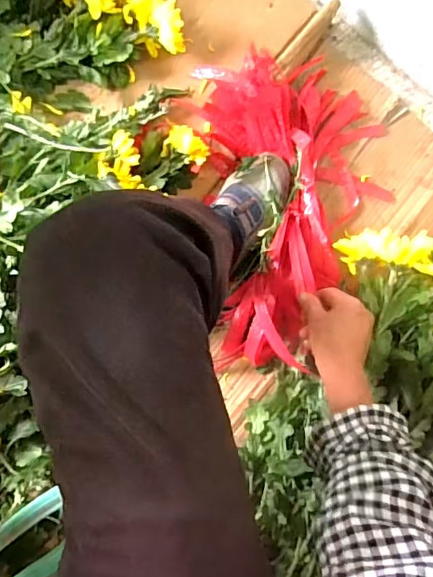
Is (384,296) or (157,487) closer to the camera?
(157,487)

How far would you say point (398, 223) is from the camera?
29.34 inches

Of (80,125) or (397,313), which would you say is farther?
(80,125)

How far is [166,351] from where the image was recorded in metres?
0.240

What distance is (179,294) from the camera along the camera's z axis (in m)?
0.255

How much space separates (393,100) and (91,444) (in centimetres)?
71.9

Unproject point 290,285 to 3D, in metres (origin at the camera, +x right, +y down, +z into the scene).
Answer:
(0.098, -0.003, 0.653)

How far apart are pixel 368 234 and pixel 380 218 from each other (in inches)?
4.99

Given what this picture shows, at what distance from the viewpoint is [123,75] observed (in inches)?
28.34

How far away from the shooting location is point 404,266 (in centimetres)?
59.8

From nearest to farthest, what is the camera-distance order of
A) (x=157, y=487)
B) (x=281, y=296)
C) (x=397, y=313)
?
(x=157, y=487)
(x=397, y=313)
(x=281, y=296)

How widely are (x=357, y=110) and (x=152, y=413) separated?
2.136 feet

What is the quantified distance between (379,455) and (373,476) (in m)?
0.023

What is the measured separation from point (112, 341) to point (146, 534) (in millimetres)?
100

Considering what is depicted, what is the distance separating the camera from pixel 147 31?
69.8 cm

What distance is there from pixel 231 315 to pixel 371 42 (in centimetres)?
46.9

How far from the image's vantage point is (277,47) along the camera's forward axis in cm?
73.3

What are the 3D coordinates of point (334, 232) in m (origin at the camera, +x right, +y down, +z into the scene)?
(0.174, -0.082, 0.728)

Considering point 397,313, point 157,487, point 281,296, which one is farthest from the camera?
point 281,296

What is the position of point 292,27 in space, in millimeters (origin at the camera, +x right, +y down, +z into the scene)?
(111, -379, 736)

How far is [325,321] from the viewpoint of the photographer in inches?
21.39

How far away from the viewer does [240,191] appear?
679 millimetres

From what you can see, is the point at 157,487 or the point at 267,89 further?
the point at 267,89
